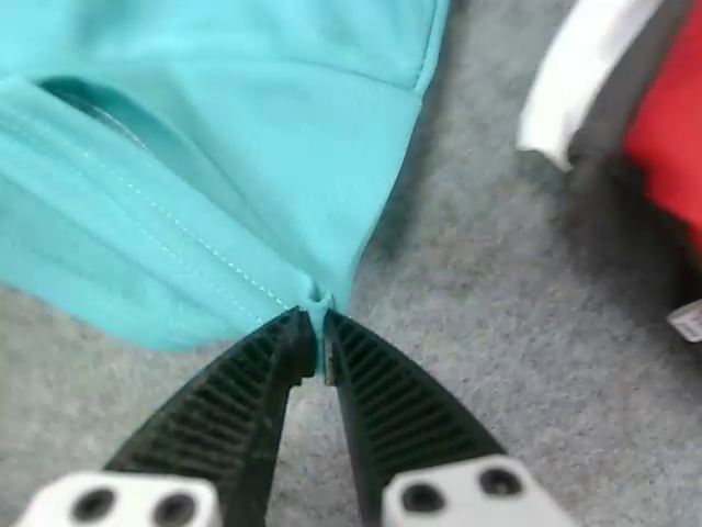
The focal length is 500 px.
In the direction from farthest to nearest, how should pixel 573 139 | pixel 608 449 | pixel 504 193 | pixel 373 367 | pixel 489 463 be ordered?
pixel 608 449
pixel 504 193
pixel 573 139
pixel 373 367
pixel 489 463

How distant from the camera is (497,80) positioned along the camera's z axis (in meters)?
0.165

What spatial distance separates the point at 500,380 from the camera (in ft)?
0.643

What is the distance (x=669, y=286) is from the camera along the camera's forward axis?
18.8cm

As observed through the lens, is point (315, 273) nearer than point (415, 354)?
Yes

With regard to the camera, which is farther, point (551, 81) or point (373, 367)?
point (551, 81)

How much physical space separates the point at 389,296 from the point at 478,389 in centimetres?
5.3

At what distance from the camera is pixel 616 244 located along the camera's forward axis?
0.599 ft

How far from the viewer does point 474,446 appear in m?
0.086

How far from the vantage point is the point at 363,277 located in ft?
0.594

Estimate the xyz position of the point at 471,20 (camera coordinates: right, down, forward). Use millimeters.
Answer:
(40, -76, 160)

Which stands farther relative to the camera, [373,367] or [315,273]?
[315,273]

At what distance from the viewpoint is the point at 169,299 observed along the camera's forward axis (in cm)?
16.2

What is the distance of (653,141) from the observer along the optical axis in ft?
0.414

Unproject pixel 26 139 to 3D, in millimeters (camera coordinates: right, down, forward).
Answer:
(-97, -36, 153)

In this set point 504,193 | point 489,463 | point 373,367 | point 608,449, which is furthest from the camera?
point 608,449

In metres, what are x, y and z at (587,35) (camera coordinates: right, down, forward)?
(0.075, -0.069, 0.155)

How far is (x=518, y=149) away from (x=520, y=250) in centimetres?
3.6

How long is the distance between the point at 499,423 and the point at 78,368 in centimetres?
16.3

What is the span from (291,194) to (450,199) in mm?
57

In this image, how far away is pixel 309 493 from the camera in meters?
0.204

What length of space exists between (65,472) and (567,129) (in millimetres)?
219

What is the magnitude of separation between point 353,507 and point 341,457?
2.5cm
